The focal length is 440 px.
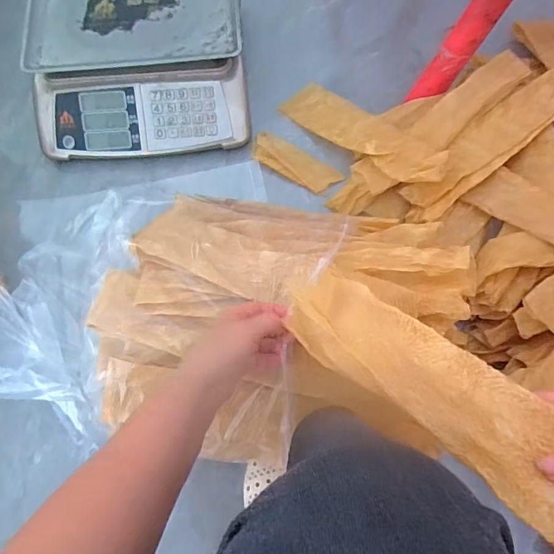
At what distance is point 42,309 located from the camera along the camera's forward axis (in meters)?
0.608

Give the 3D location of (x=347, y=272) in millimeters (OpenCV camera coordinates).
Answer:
(78, -5, 489)

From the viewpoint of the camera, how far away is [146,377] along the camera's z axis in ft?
1.579

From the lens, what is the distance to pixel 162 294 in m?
0.505

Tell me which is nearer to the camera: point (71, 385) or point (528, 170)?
point (71, 385)

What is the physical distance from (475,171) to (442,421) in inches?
18.46

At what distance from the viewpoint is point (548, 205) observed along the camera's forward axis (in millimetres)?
617

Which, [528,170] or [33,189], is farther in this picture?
[33,189]

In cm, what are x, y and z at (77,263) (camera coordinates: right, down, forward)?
(-29.5, -2.1, 65.9)

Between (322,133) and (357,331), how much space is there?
0.452 m

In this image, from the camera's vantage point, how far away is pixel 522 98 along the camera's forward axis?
0.683 m

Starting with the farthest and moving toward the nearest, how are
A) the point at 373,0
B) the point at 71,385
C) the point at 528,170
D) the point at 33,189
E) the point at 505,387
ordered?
the point at 373,0
the point at 33,189
the point at 528,170
the point at 71,385
the point at 505,387

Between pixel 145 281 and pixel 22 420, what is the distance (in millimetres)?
296

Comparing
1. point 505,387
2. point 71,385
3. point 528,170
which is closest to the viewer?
point 505,387

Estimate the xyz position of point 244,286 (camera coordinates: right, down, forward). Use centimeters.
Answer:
(-3.7, 1.1, 49.9)

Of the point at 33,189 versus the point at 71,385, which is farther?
the point at 33,189

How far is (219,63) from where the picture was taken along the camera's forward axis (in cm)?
70.5

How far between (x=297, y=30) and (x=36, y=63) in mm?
456

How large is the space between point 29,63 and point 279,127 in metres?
0.400

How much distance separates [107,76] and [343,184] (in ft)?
1.356

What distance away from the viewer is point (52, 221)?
0.700 m

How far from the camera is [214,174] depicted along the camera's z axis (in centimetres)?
73.3

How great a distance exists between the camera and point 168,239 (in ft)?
1.731
